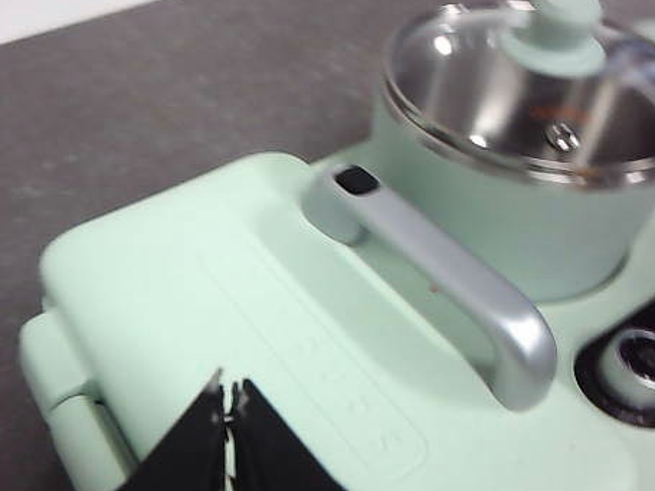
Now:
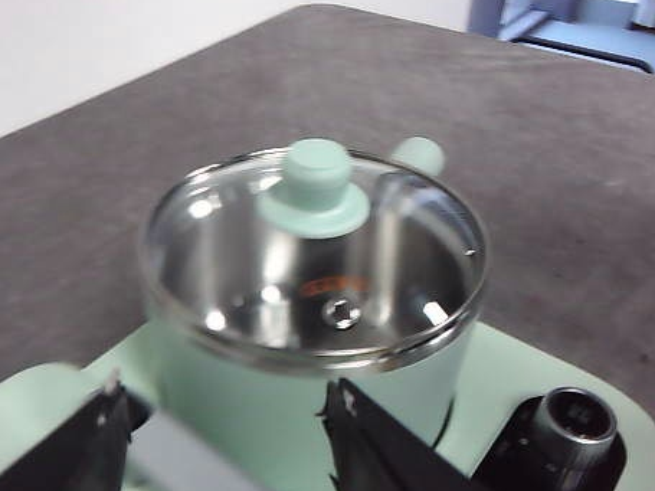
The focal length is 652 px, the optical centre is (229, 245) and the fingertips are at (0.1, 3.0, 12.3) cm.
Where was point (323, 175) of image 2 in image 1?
[574, 19]
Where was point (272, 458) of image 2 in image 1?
[478, 243]
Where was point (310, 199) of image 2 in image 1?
[553, 39]
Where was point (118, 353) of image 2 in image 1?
[333, 160]
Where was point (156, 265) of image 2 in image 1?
[397, 79]
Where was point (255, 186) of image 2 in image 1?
[493, 32]
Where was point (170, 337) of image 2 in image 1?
[396, 142]
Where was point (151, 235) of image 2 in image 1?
[396, 54]
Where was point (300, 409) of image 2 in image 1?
[506, 210]
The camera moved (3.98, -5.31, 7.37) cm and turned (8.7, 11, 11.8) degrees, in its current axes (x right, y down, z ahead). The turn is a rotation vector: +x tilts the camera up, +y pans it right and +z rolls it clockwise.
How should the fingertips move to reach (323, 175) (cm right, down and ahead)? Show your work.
Same point in image 1: (574, 19)
Lens distortion: small
With the camera's turn undone = (574, 19) rotated by (-8.7, -11, -11.8) degrees = (380, 91)
Shift in y = 91 - 175 = -84 px
Pixels from centre = 91 - 245 = -154 px
Depth = (focal length × move down - pixels from centre × move ahead) / shift = (652 × (-5.31) - (-154) × 7.37) / (-84) = (-3462.12 - (-1134.98)) / (-84) = -2327.14 / (-84) = 27.7 cm
Right of the camera = (x - centre x) × depth / focal length = (323 - 229) × 27.7 / 652 = 4.0 cm
Down from the camera = (y - centre y) × depth / focal length = (175 - 245) × 27.7 / 652 = -3.0 cm
Offset = (right, down, depth) - fingertips = (4.0, -3.0, 27.7) - (0.1, 3.0, 12.3) = (3.9, -6.0, 15.4) cm
Would closing now pinch that exact spot? no
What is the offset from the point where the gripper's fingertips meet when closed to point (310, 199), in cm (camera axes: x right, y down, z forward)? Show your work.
Same point in image 1: (553, 39)
Lens distortion: small
With the camera's turn undone = (553, 39) rotated by (-8.7, -11, -11.8) degrees = (367, 110)
Shift in y = 110 - 199 = -89 px
Pixels from centre = 110 - 245 = -135 px
Depth = (focal length × move down - pixels from centre × move ahead) / shift = (652 × (-5.31) - (-135) × 7.37) / (-89) = (-3462.12 - (-994.95)) / (-89) = -2467.17 / (-89) = 27.7 cm
Right of the camera = (x - centre x) × depth / focal length = (310 - 229) × 27.7 / 652 = 3.4 cm
Down from the camera = (y - centre y) × depth / focal length = (199 - 245) × 27.7 / 652 = -2.0 cm
Offset = (right, down, depth) - fingertips = (3.4, -2.0, 27.7) - (0.1, 3.0, 12.3) = (3.3, -5.0, 15.4) cm
Would closing now pinch that exact spot? no
